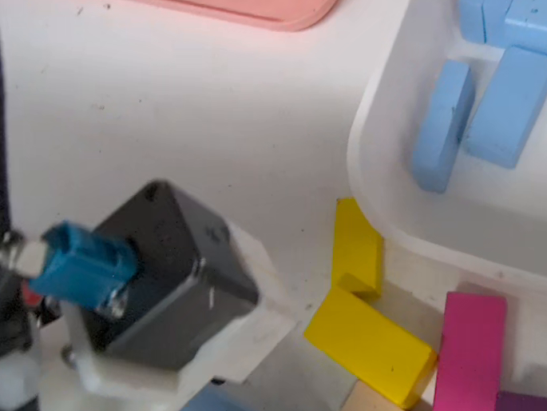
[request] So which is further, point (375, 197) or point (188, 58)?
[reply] point (188, 58)
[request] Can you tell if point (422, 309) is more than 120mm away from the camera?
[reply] Yes.
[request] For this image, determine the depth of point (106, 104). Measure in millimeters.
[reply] 414
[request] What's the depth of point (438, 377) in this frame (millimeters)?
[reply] 233
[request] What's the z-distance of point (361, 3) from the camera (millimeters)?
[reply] 359
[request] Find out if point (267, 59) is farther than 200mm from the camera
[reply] Yes.
